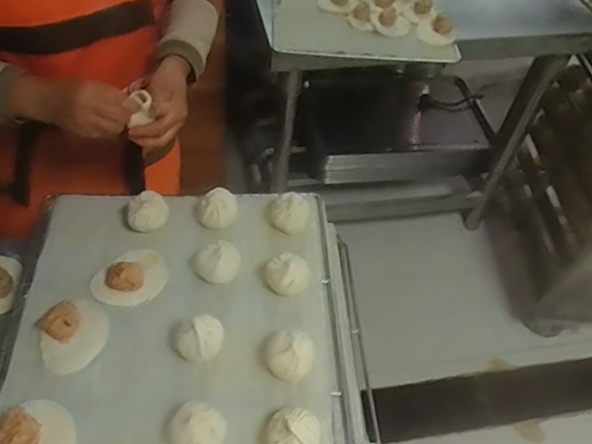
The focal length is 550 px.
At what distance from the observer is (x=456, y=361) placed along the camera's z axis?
158.0 cm

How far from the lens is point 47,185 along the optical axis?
0.858 metres

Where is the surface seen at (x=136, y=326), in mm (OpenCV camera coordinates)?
(-197, 128, 673)

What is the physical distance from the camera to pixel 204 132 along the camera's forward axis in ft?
6.242

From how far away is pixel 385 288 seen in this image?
1635 millimetres

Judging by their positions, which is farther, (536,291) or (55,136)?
(536,291)

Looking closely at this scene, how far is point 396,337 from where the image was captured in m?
1.589

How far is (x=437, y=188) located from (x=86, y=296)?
52.69 inches

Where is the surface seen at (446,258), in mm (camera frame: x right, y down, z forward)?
(461, 113, 1729)

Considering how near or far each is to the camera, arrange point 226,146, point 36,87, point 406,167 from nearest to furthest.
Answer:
point 36,87 → point 406,167 → point 226,146

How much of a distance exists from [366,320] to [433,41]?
2.529ft

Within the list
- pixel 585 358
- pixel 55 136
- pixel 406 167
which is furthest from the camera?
pixel 406 167

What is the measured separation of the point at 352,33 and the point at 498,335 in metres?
0.959

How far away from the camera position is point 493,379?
5.119ft

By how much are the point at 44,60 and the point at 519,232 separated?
1503mm

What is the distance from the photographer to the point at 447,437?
4.776 ft

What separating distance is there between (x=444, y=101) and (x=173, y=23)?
131.1 cm

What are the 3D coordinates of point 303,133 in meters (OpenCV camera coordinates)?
(0.024, -0.306, 1.913)

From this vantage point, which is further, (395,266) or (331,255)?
(395,266)

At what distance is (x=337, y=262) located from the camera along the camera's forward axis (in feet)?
2.535

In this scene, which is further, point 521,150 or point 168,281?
point 521,150

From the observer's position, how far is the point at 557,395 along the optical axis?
152.3cm

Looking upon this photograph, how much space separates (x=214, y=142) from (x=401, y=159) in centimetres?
65.4
